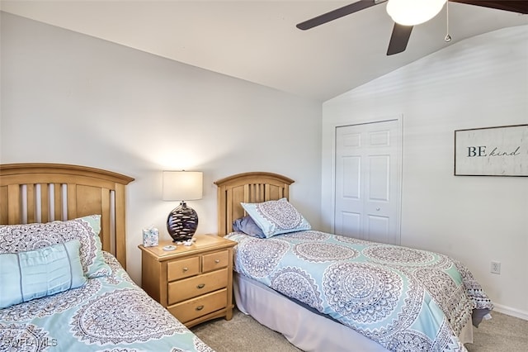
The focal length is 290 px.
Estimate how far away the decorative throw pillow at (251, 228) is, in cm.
302.1
